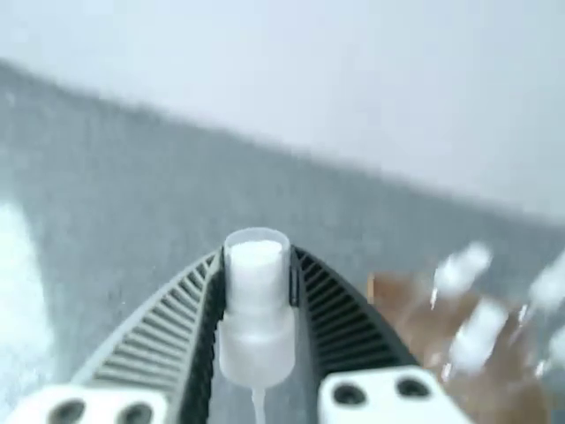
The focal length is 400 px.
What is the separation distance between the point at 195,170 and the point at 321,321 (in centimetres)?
33.4

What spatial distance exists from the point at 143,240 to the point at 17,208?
0.11 metres

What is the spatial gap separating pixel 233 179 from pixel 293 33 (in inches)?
7.15

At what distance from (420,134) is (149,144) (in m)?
0.33

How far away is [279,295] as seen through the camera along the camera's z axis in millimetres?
128

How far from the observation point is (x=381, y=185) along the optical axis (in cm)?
45.3

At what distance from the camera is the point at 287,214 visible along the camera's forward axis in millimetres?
397

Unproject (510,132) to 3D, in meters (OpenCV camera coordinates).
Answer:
(0.277, -0.101, 0.485)

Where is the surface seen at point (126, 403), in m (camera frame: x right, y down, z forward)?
(-0.028, 0.034, 0.072)

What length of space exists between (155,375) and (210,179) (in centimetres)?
33.5

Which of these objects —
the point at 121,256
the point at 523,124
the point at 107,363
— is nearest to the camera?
the point at 107,363

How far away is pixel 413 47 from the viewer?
0.43 meters

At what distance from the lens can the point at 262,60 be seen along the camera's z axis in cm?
48.0

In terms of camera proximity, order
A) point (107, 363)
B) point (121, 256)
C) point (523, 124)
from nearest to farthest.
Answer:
point (107, 363) < point (121, 256) < point (523, 124)

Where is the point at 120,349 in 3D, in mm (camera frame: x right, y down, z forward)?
(-36, 30, 89)

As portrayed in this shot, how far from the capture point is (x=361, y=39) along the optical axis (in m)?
0.44

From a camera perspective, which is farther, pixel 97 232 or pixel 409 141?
pixel 409 141

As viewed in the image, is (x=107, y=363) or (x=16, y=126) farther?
(x=16, y=126)

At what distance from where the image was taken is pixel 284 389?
30.3cm

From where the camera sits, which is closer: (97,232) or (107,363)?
(107,363)

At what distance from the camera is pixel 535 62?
1.352ft

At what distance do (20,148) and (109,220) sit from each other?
0.13 metres

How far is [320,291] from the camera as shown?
0.11 metres
